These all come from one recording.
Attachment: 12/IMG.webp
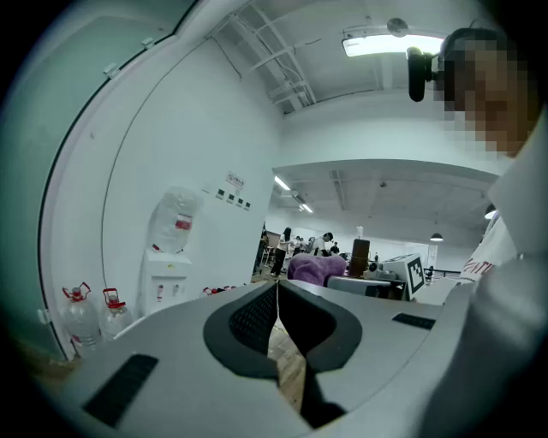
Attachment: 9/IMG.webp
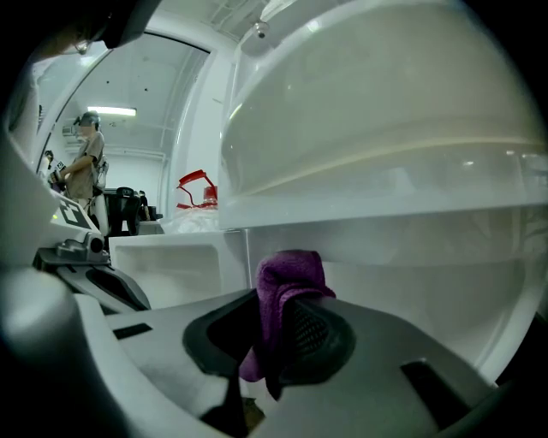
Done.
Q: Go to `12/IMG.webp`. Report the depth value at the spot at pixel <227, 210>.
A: The spot at pixel <227, 210> is at a depth of 1.27 m.
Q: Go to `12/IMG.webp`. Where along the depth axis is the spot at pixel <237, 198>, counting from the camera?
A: Along the camera's viewing axis, the spot at pixel <237, 198> is 1.36 m out.
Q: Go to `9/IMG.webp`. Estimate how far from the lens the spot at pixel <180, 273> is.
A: From where the picture was taken, the spot at pixel <180, 273> is about 0.17 m away.
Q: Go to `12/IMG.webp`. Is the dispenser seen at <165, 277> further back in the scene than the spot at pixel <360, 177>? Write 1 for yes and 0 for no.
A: 0
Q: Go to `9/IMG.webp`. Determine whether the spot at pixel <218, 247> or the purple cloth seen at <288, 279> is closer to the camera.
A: Out of the spot at pixel <218, 247> and the purple cloth seen at <288, 279>, closest to the camera is the purple cloth seen at <288, 279>.
